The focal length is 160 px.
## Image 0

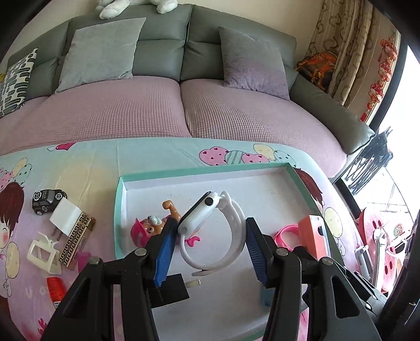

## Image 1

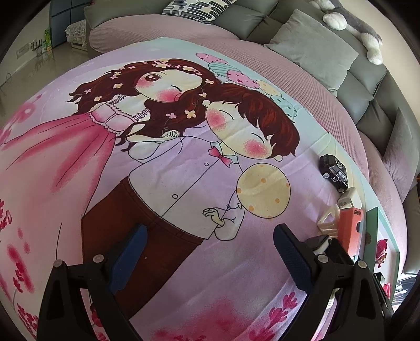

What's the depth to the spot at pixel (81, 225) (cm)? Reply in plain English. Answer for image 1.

About 9.1 centimeters from the camera.

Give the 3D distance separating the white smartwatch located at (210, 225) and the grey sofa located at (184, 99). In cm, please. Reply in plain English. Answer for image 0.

Around 51.0 centimeters.

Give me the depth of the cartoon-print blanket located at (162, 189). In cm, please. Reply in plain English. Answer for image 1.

12.6 centimeters.

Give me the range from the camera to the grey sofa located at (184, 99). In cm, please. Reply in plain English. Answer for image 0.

Roughly 55.0 centimeters from the viewpoint.

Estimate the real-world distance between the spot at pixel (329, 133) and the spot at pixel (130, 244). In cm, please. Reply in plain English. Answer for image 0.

It comes to 86.8 centimeters.

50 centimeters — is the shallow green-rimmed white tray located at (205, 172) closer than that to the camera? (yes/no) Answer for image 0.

yes

